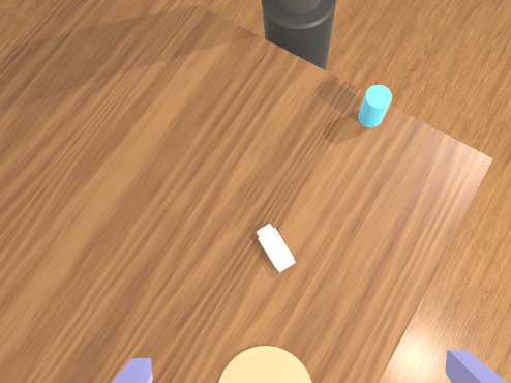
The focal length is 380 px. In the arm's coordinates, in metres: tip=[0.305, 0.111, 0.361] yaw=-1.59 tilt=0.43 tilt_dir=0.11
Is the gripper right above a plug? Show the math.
Plug: pixel (275, 247)
Going straight down, the gripper lands at: (293, 323)
Offset right in the image ≈ -0.016 m
Offset up in the image ≈ 0.075 m
Image right, in the arm's axes = (cos(yaw), sin(yaw)) = (cos(-1.59), sin(-1.59)) = (-0.019, -1.000)
Image up, in the arm's axes = (-sin(yaw), cos(yaw)) = (1.000, -0.019)
Move = offset right * image right + offset up * image up = -0.016 * (-0.019, -1.000) + 0.075 * (1.000, -0.019) = (0.075, 0.015) m
Target = tip + move = (0.305, 0.111) + (0.075, 0.015) = (0.380, 0.126) m
Length of the move = sqrt(0.075^2 + 0.015^2) = 0.076 m
Lined up (within 0.02 m)? 0.076 >= 0.02, so no
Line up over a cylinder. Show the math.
Cylinder: pixel (374, 106)
Going straight down, the gripper lands at: (293, 323)
Offset right in the image ≈ 0.089 m
Offset up in the image ≈ 0.213 m
Image right, in the arm's axes = (cos(yaw), sin(yaw)) = (cos(-1.59), sin(-1.59)) = (-0.019, -1.000)
Image up, in the arm's axes = (-sin(yaw), cos(yaw)) = (1.000, -0.019)
Move = offset right * image right + offset up * image up = 0.089 * (-0.019, -1.000) + 0.213 * (1.000, -0.019) = (0.211, -0.093) m
Target = tip + move = (0.305, 0.111) + (0.211, -0.093) = (0.516, 0.018) m
Length of the move = sqrt(0.211^2 + (-0.093)^2) = 0.231 m
Lined up before moving (within 0.02 m)? 0.231 >= 0.02, so no
